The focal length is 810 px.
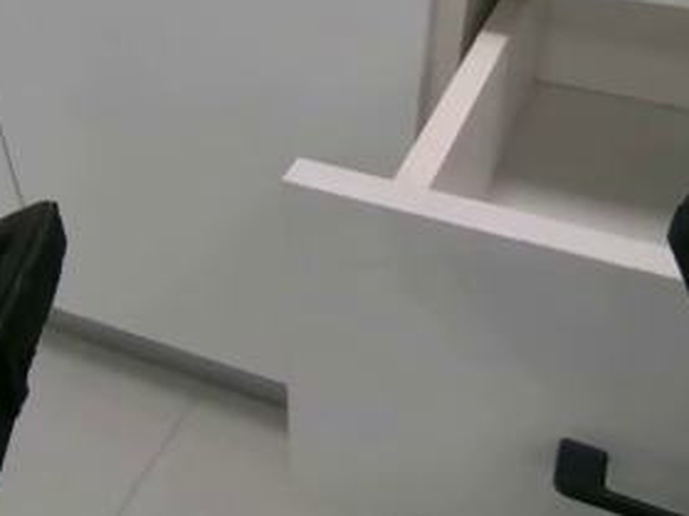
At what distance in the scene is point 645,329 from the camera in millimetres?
305

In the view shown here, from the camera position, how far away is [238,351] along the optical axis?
773mm

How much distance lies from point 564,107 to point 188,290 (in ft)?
1.216

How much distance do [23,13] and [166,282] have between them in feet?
0.858

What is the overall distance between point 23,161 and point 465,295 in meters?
0.541

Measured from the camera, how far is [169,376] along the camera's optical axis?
2.925 feet

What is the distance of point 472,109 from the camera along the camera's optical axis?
1.532ft

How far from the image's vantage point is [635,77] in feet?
2.308

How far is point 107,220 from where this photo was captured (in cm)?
73.7

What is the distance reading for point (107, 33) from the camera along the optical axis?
24.32 inches

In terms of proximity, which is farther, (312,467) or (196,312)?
(196,312)

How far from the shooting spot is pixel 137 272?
2.499ft

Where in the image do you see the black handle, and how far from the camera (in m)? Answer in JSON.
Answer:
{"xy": [665, 512], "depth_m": 0.346}

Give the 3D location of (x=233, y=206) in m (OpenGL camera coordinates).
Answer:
(-0.093, 0.042, -0.671)

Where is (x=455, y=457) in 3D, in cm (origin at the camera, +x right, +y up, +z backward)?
(5.3, -9.7, -39.1)

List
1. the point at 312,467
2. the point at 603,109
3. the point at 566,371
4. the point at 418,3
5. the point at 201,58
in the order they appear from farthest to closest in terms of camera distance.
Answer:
the point at 603,109 → the point at 201,58 → the point at 418,3 → the point at 312,467 → the point at 566,371

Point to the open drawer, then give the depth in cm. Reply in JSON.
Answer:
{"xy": [519, 364], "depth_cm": 33.8}

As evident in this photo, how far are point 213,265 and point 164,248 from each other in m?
0.050

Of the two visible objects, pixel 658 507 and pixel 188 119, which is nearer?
pixel 658 507
